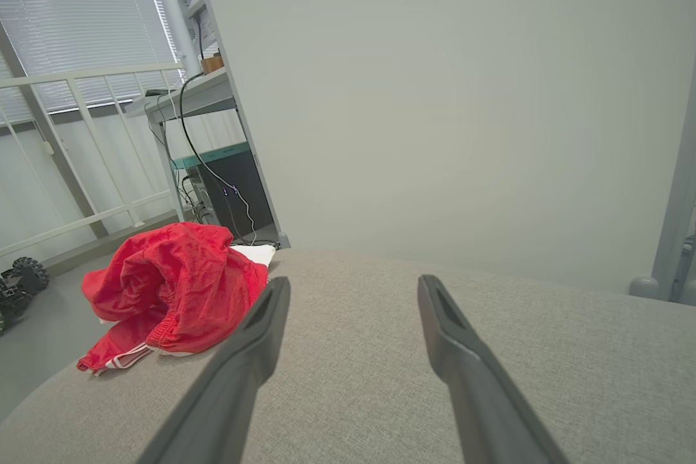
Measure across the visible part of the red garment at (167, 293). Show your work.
Actual span ≈ 13.9 cm
Endpoints: (154, 230), (180, 355)
Span in pixels = √((180 − 154)² + (355 − 230)²) = 128 px
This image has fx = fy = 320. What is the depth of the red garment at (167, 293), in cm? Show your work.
Depth = focal length × actual span / span in pixels = 320 × 13.9 / 128 = 34.8 cm
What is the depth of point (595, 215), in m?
0.518
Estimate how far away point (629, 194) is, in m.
0.479
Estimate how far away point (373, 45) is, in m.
0.628
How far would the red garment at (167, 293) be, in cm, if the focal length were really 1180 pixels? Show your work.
Depth = focal length × actual span / span in pixels = 1180 × 13.9 / 128 = 128.1 cm
